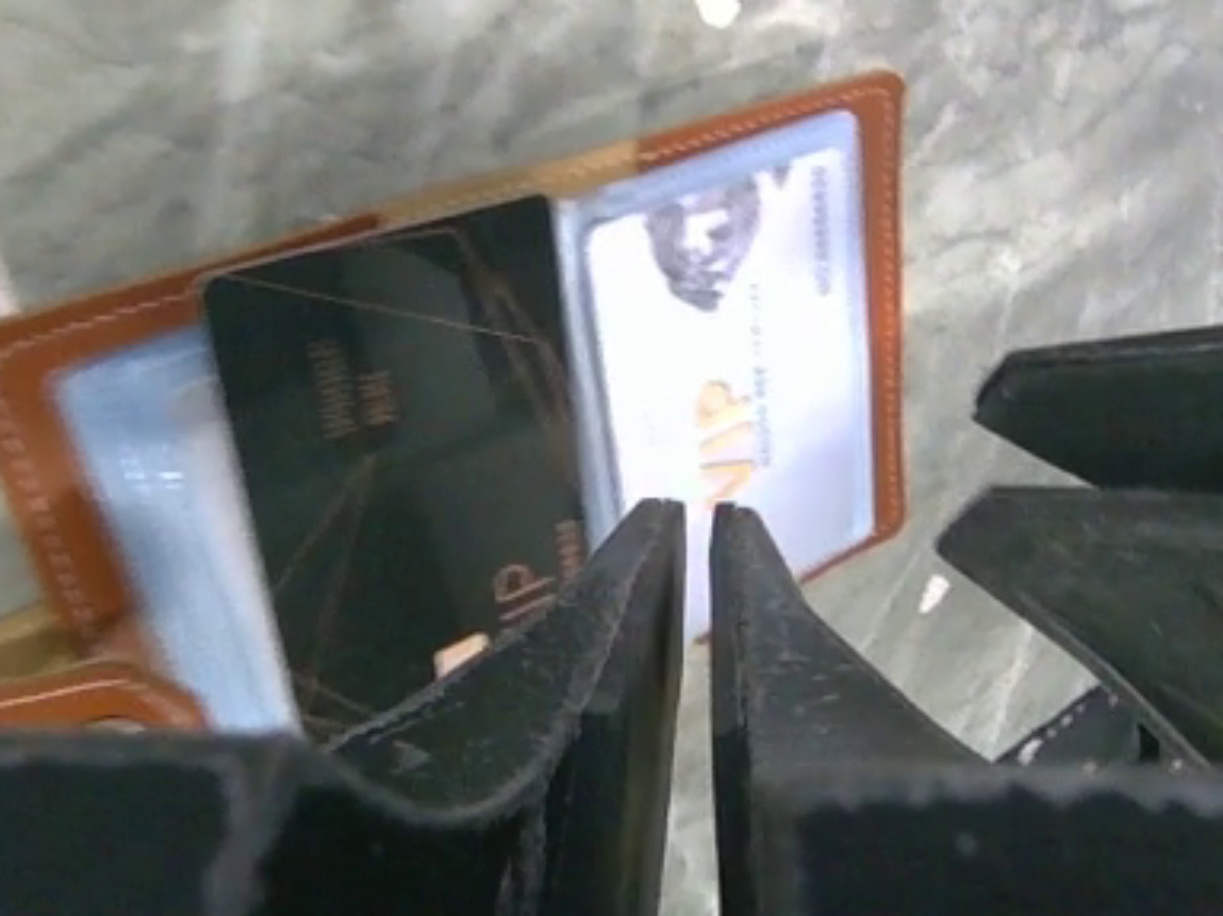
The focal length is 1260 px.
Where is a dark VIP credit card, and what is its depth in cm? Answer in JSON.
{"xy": [391, 368], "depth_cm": 17.8}
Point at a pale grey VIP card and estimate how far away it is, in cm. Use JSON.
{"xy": [720, 292], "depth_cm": 21.6}
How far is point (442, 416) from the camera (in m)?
0.186
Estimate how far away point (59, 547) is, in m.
0.166
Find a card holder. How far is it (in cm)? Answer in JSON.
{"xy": [17, 368], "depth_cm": 15.8}
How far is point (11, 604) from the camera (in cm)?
16.8
